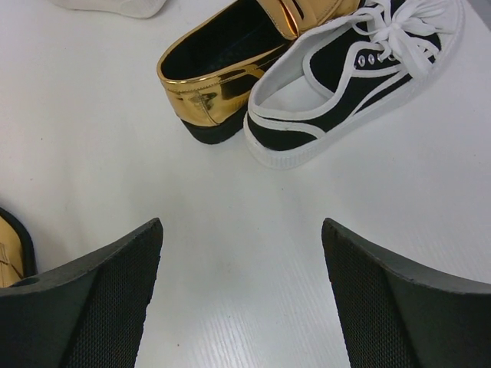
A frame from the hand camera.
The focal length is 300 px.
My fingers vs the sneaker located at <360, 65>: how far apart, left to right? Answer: For the sneaker located at <360, 65>: 10.0cm right.
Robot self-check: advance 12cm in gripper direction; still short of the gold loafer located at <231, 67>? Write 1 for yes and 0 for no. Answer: 1
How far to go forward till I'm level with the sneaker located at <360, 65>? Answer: Roughly 15.4cm.
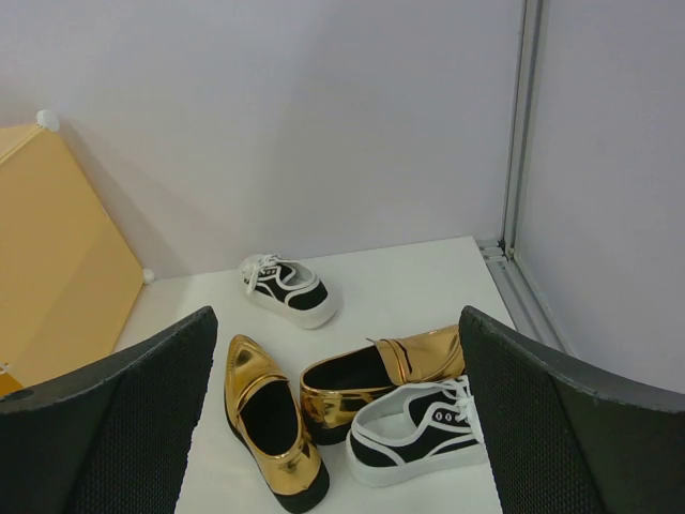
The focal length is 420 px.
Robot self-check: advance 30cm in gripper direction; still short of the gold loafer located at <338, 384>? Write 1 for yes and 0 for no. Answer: 0
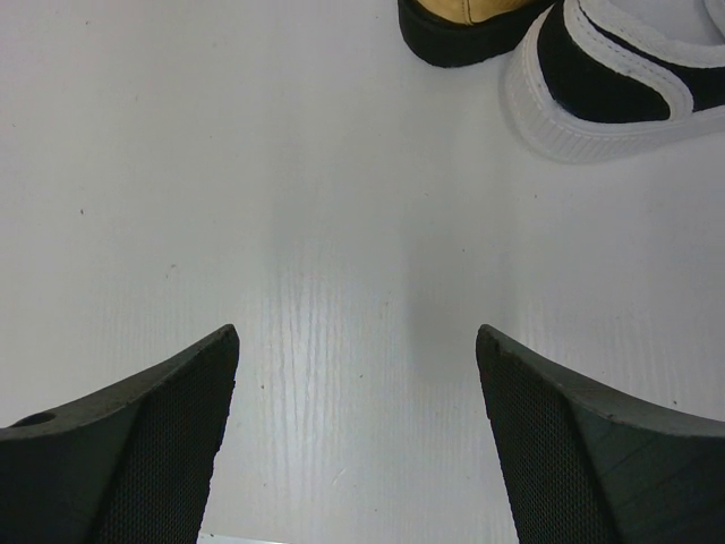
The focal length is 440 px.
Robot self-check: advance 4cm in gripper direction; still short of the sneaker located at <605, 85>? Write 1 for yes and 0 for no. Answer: 1
